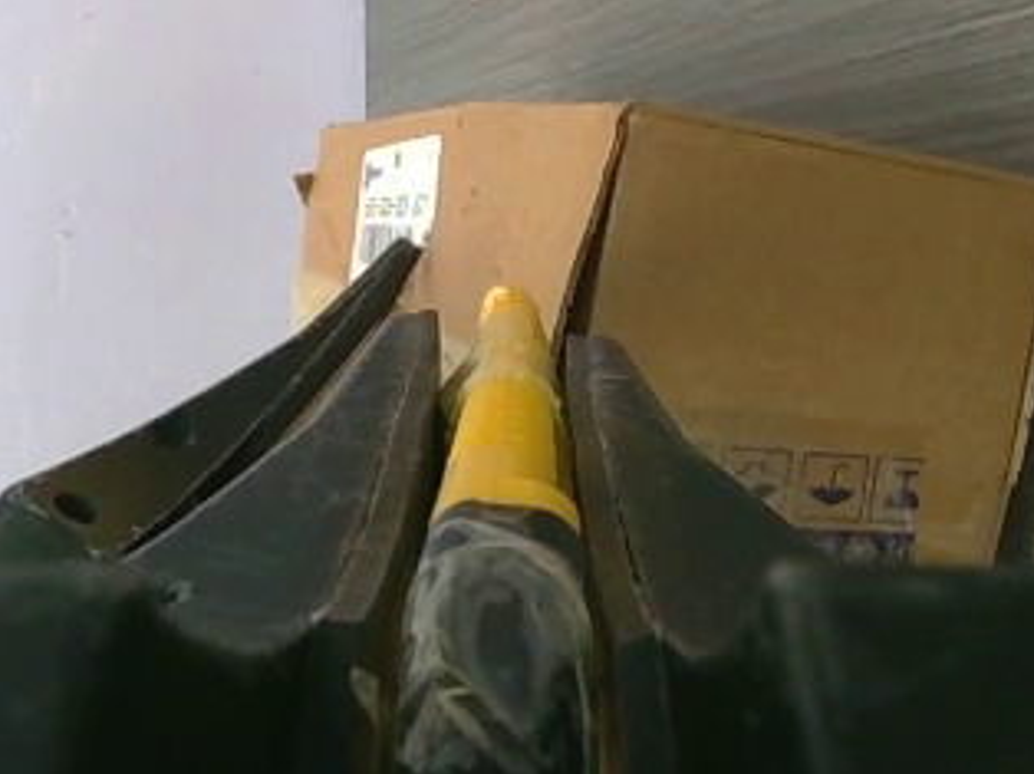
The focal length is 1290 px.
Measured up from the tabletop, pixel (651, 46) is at 0 cm.
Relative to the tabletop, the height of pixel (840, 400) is 5 cm.
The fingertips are 13 cm off the tabletop.
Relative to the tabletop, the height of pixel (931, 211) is 3 cm.
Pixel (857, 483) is 4 cm above the tabletop.
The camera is 18 cm above the tabletop.
